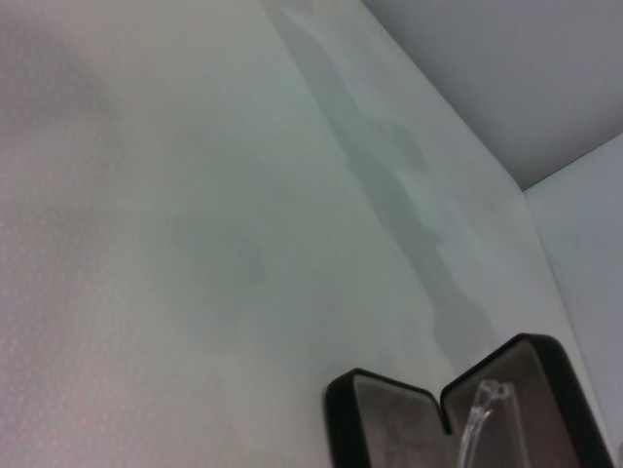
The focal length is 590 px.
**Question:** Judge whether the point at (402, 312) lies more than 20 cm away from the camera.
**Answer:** Yes.

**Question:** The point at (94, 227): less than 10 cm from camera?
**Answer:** No.

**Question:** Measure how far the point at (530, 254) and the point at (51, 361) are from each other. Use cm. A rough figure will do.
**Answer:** Roughly 53 cm.

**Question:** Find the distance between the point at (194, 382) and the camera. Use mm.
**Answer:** Roughly 192 mm.

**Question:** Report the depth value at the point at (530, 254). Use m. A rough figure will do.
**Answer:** Roughly 0.60 m.

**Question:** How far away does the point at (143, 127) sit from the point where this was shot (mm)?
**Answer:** Roughly 234 mm.

